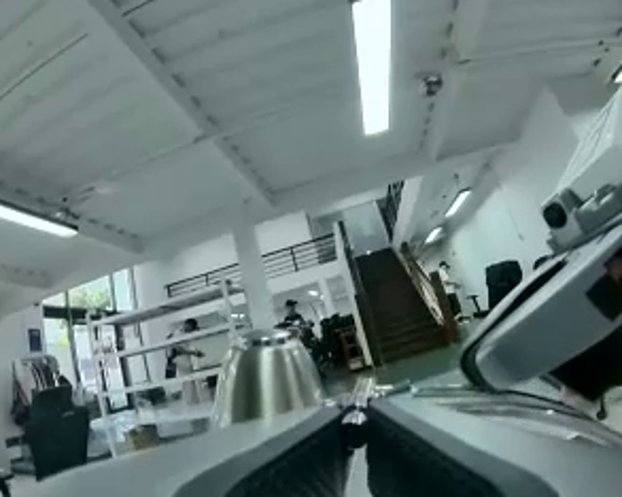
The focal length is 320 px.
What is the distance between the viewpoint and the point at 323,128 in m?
2.859

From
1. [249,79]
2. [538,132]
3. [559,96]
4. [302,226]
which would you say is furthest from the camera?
[302,226]

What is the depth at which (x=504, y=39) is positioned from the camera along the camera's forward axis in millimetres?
2011

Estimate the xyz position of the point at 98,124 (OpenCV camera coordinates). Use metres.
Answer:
(-1.582, -0.898, 2.107)

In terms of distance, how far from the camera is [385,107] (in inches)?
79.97

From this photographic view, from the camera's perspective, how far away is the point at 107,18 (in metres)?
1.262

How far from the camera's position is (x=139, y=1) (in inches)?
53.59

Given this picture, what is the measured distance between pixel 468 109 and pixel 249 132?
2194 mm

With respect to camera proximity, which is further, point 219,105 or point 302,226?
point 302,226

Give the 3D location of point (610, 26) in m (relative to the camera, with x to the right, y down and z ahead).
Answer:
(2.642, -2.056, 1.799)

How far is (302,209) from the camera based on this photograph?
12.610ft

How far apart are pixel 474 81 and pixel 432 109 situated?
1.617 feet

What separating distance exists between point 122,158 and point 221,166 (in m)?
0.867

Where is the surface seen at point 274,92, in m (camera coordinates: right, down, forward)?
(-0.291, -1.175, 2.292)

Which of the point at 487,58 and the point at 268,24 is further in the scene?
the point at 487,58

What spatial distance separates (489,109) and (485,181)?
1.532 metres

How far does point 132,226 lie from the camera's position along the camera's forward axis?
12.283 ft

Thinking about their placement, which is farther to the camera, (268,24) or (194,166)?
(194,166)

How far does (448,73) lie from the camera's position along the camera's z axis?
2315 mm

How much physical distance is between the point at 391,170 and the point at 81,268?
439.0 centimetres

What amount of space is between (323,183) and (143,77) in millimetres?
2448

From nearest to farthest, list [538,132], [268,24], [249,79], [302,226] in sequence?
[268,24], [249,79], [538,132], [302,226]

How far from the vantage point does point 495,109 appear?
296.4 centimetres
